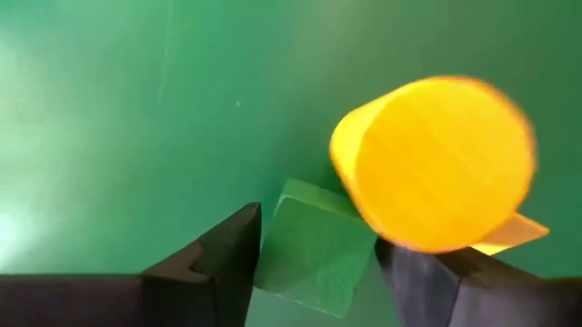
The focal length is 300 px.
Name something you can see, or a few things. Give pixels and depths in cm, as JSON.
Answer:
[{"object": "green block", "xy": [313, 259], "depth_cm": 8.3}, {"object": "yellow cylinder", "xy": [436, 173], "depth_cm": 5.0}]

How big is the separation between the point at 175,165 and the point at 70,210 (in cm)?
4.9

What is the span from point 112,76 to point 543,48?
155 millimetres

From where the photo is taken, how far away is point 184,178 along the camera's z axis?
0.375 ft

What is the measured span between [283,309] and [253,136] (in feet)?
0.232

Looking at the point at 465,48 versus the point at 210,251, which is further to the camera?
the point at 465,48

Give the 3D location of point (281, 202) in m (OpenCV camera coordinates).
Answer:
(-0.003, 0.010, 0.083)

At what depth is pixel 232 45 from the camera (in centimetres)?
10.7

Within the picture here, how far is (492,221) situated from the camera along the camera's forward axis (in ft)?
0.168

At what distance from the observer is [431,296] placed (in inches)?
2.73

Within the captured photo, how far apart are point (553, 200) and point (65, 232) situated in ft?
0.627

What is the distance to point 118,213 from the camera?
4.64 inches

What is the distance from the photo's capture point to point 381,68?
105mm

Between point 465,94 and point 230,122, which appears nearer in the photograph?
point 465,94

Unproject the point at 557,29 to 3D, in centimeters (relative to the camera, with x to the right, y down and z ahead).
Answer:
(9.1, -4.7, 10.0)

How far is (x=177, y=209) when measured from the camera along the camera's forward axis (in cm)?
11.6

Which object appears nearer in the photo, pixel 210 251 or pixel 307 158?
pixel 210 251

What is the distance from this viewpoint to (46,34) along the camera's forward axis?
0.110m
